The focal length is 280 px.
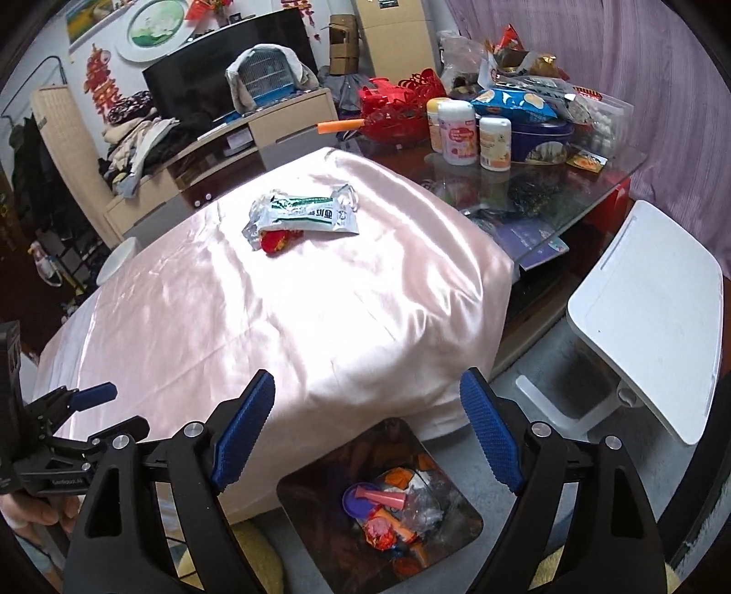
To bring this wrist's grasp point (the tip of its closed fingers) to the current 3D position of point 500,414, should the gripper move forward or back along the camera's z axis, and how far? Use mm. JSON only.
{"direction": "back", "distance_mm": 51}

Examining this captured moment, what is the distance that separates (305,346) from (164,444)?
173mm

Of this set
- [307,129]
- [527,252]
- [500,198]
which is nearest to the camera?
[527,252]

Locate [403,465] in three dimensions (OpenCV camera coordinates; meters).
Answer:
(0.074, 0.310, 0.462)

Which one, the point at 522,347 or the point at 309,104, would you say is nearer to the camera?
the point at 522,347

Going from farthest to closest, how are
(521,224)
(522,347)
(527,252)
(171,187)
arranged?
1. (171,187)
2. (522,347)
3. (521,224)
4. (527,252)

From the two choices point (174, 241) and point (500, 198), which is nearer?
point (500, 198)

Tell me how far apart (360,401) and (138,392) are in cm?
26.2

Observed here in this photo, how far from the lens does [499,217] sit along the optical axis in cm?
30.8

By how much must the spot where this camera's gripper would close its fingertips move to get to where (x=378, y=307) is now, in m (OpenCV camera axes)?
(0.011, -0.030, 0.114)

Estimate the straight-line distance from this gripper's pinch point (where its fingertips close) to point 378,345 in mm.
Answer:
94

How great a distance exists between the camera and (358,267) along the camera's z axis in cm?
28.5

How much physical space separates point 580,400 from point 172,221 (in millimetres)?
1918

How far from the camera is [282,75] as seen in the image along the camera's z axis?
46.74 inches

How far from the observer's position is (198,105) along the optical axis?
1.218 meters

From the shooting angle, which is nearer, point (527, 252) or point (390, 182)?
point (527, 252)

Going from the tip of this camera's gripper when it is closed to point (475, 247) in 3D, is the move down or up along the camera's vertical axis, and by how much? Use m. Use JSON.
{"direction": "up", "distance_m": 0.088}

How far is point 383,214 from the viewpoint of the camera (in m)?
0.335

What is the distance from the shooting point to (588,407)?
42.7cm

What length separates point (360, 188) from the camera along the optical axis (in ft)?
1.282

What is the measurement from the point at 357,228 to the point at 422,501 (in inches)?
18.29

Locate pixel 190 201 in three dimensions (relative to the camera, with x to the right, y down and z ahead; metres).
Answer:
(-1.029, -0.588, 1.357)

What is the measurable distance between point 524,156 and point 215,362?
528mm

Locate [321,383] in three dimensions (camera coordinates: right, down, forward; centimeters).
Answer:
(-3.3, 6.5, 21.3)

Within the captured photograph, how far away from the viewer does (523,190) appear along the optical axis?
336 mm

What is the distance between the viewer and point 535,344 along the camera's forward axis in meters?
0.568

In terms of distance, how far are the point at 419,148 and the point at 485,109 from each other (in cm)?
17.8
